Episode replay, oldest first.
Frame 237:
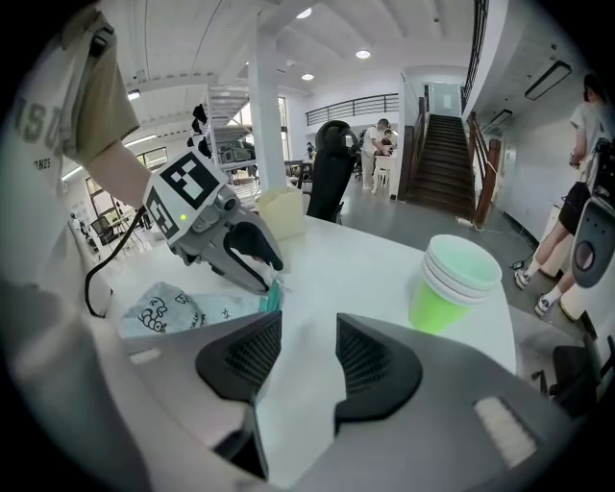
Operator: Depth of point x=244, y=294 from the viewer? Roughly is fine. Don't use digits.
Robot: twenty centimetres
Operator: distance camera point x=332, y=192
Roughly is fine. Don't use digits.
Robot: seventy-six centimetres
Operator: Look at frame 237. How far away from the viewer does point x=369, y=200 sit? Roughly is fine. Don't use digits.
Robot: two hundred thirty-nine centimetres
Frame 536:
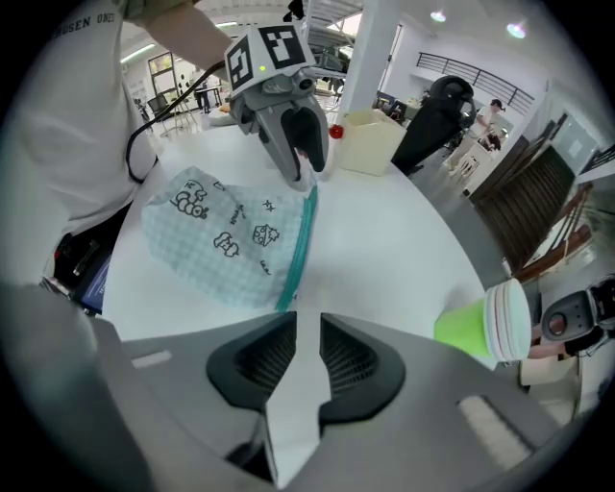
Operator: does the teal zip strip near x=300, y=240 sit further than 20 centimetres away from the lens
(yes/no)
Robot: no
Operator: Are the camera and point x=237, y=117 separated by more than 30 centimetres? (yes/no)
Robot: no
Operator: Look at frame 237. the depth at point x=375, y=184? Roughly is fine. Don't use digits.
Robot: two hundred sixty-nine centimetres
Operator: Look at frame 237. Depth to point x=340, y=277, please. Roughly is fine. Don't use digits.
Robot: twenty-three centimetres
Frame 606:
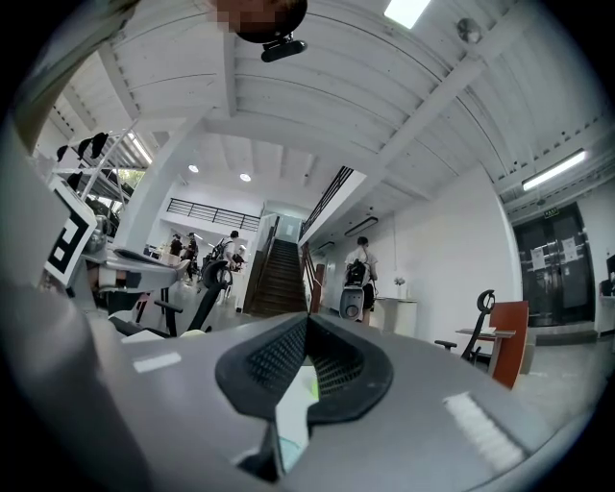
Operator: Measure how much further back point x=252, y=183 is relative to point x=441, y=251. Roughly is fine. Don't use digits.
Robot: five hundred forty-five centimetres
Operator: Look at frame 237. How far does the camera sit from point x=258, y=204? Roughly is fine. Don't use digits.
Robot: thirty-five centimetres
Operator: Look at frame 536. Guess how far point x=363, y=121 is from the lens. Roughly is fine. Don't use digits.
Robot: twenty-five centimetres
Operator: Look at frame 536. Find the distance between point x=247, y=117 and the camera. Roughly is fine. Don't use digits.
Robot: fourteen centimetres
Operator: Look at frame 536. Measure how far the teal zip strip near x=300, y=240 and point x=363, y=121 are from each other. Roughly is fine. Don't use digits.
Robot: thirty-one centimetres
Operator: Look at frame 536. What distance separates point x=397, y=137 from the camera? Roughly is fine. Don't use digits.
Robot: twenty centimetres
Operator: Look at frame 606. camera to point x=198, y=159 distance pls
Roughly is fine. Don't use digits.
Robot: five hundred nine centimetres
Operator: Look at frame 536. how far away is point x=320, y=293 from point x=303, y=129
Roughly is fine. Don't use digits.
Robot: twenty-three centimetres
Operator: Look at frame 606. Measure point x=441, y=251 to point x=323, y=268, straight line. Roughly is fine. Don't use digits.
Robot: two hundred twenty-two centimetres
